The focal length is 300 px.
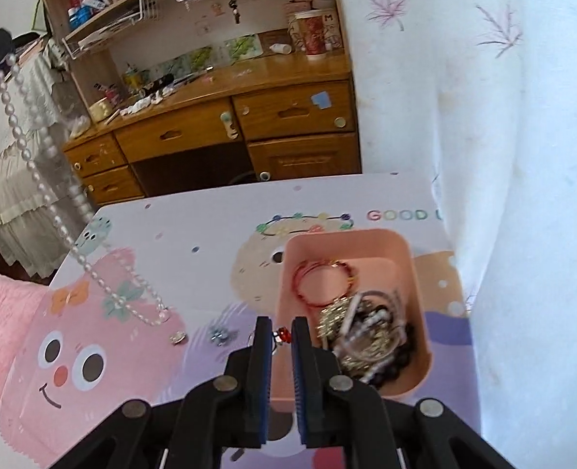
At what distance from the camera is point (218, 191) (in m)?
0.499

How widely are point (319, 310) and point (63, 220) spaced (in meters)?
1.368

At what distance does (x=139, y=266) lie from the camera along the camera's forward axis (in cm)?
40.6

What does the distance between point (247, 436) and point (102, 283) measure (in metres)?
0.439

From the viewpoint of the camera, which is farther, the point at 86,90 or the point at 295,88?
the point at 86,90

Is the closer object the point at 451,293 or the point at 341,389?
the point at 341,389

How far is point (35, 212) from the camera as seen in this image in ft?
3.735

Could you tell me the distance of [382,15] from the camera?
313 mm

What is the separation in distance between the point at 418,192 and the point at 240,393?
397mm

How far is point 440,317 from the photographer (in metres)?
0.262

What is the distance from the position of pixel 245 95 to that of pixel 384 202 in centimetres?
56.3

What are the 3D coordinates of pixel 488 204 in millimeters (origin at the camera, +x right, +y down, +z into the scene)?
(206, -33, 254)

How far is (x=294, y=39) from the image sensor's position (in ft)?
3.176

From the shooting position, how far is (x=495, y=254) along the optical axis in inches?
6.76

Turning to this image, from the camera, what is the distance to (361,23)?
332mm

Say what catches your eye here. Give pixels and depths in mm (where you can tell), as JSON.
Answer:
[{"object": "pink box", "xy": [404, 253], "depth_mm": 282}, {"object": "pearl necklace", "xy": [37, 166]}, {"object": "cartoon mat", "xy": [163, 398]}, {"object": "red string bracelet", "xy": [325, 278]}, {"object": "wooden desk", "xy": [230, 127], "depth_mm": 843}, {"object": "white curtain", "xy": [545, 156]}]

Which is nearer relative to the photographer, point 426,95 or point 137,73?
point 426,95

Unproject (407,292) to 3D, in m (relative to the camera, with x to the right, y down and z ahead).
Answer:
(0.117, 0.056, 0.270)
